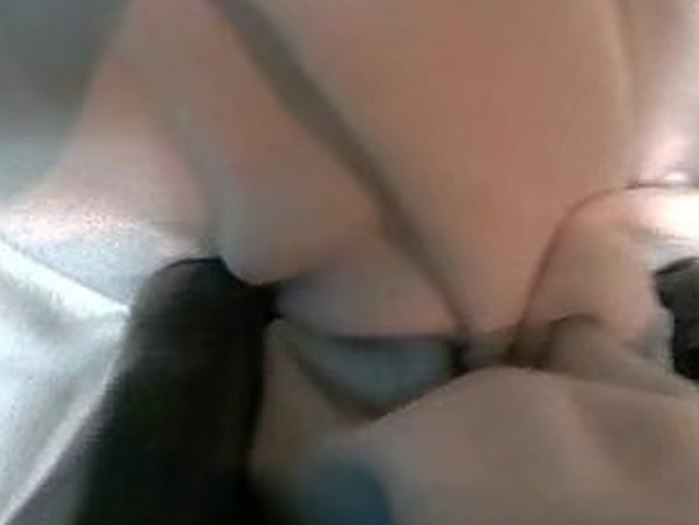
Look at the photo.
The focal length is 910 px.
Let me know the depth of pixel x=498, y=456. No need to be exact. 6 cm
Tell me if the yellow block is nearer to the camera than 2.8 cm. not in frame
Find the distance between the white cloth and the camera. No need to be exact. 6 cm
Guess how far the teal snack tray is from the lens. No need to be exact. not in frame
